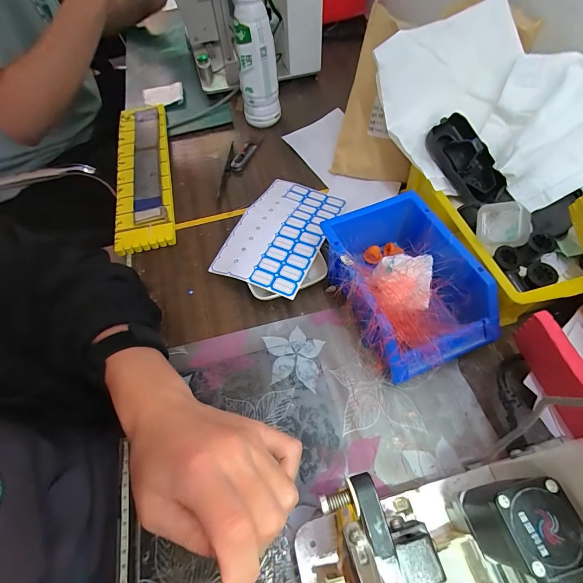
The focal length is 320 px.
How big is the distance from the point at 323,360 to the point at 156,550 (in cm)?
22.2

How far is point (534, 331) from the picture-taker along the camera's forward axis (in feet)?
0.927

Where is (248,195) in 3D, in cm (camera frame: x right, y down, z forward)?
(-6.9, -15.3, 51.5)

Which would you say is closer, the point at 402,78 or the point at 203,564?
the point at 203,564

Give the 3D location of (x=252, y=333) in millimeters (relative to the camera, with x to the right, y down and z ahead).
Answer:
(-45, 49, 373)

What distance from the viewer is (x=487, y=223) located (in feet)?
1.069

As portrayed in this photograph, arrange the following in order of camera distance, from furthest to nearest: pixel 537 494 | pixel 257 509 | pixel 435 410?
pixel 435 410
pixel 537 494
pixel 257 509

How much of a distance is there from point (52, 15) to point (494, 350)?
96.9 cm

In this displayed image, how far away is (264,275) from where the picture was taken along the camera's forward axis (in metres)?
0.389

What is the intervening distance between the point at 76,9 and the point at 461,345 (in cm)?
93.6

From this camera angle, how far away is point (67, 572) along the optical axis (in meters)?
0.331

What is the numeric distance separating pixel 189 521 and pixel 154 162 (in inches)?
19.67

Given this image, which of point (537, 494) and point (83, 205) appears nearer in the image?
point (537, 494)

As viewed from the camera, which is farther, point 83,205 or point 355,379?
point 83,205

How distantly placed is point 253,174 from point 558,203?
419mm

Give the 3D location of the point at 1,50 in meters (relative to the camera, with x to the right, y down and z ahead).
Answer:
(-0.503, -0.417, 0.558)

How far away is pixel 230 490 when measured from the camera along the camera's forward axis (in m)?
0.167

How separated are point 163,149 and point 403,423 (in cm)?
55.2

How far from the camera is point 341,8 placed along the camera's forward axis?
747 millimetres

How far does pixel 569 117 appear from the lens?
34.6 cm

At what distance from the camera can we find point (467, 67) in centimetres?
39.4

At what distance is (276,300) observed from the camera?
39.4cm

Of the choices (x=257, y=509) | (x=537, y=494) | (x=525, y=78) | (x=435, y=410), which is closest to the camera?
(x=257, y=509)
